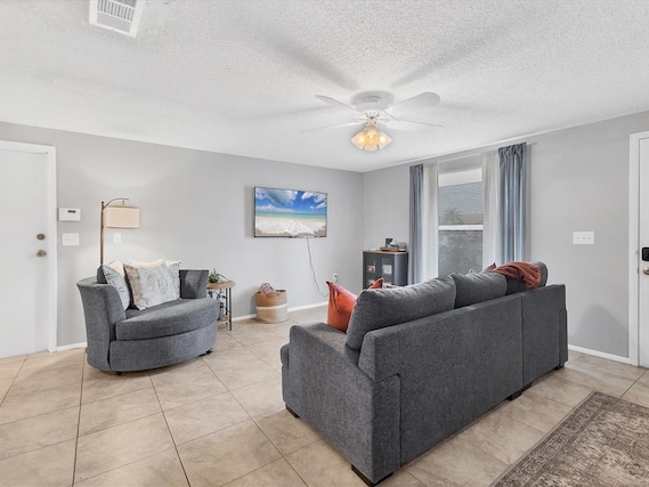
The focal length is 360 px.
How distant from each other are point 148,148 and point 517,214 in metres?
4.32

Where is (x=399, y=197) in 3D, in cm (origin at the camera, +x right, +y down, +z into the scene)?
(118, -71, 554)

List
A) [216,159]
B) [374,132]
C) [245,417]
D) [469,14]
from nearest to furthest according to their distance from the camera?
1. [469,14]
2. [245,417]
3. [374,132]
4. [216,159]

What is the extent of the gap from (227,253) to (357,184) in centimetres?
258

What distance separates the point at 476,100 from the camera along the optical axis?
2940 millimetres

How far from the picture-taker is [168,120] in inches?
135

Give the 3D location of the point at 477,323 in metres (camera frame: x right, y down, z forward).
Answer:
(0.98, 0.51, 2.26)

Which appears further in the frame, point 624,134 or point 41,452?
point 624,134

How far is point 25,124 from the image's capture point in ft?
11.8

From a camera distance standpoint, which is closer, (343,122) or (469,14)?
(469,14)

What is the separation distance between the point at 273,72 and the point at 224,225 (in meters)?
2.70

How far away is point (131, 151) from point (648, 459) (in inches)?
201

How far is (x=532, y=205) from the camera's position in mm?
3929

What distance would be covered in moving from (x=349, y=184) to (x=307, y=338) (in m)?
4.18

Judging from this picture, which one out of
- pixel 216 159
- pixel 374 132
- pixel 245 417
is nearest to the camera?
pixel 245 417

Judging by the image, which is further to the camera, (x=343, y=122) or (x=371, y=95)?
(x=343, y=122)

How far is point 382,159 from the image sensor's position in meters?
5.16

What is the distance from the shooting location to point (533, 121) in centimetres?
344

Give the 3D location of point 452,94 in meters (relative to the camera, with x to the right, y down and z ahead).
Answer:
(1.02, -1.19, 2.81)

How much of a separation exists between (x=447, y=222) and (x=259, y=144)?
275cm

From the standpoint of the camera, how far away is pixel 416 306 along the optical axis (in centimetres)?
203

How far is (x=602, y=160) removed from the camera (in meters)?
3.41

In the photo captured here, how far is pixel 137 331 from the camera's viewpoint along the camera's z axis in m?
3.10
